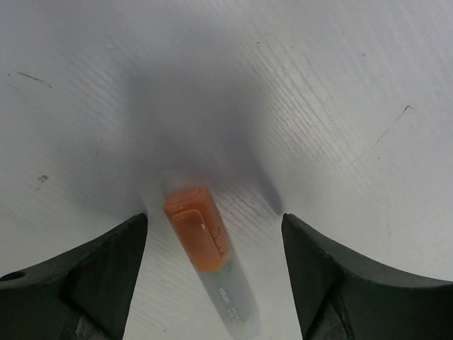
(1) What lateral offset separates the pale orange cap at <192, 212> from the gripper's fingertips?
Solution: That's 1.0 cm to the left.
